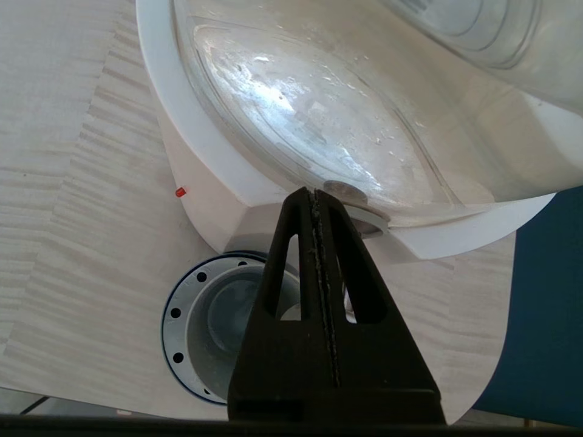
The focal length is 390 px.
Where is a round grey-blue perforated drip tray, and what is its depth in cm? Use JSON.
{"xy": [213, 296], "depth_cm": 31.7}
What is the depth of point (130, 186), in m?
0.368
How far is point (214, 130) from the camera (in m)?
0.140
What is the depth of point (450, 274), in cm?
41.2
